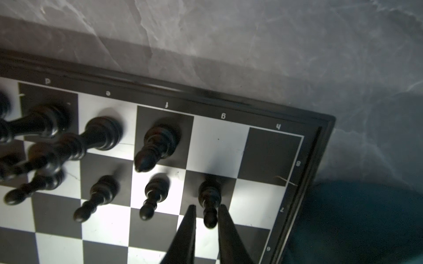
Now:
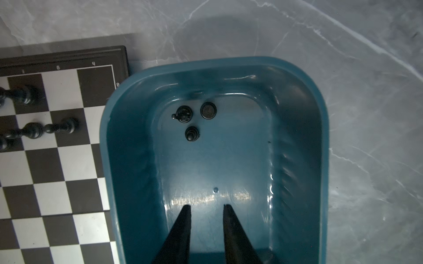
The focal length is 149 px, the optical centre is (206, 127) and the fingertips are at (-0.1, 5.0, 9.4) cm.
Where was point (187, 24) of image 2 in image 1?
[399, 97]
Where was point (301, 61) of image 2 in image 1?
out of view
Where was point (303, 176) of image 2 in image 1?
out of view
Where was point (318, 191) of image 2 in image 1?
out of view
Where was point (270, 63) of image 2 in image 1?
out of view
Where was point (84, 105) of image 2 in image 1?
[238, 175]
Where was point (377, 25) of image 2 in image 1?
out of view
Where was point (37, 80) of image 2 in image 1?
[183, 124]
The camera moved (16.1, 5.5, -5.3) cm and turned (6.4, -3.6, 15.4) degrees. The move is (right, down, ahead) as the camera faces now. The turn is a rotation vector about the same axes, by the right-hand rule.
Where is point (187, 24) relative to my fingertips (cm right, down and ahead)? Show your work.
Match in image 1: (399, 97)
Lens distortion: small
With the camera's turn undone = (399, 97) rotated by (-6.4, 3.6, -15.4) degrees = (404, 59)
Disparity in x = 404 − 187 = 217 px
Pixels from centre = 404 − 206 = 198 px
Depth = (focal length × move right − pixels from centre × move ahead) ÷ disparity = (149 × 16.1 − 198 × (-5.3)) ÷ 217 = (2398.9 − (-1049.4)) ÷ 217 = 3448.3 ÷ 217 = 15.9 cm
Right of the camera ≈ -2.1 cm
Down from the camera ≈ -10.4 cm
Offset = (right, down, depth) − fingertips = (-2.1, -10.4, 15.9) − (-0.1, 5.0, 9.4) = (-2.0, -15.4, 6.5) cm
Between the fingers? no
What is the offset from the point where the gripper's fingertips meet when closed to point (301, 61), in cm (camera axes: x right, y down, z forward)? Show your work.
Match in image 1: out of view, so can't triangulate
Depth ≈ 16.1 cm
Right of the camera ≈ 10.3 cm
Down from the camera ≈ -6.8 cm
Offset = (right, down, depth) − fingertips = (10.3, -6.8, 16.1) − (-0.1, 5.0, 9.4) = (10.4, -11.8, 6.7) cm
Between the fingers? no
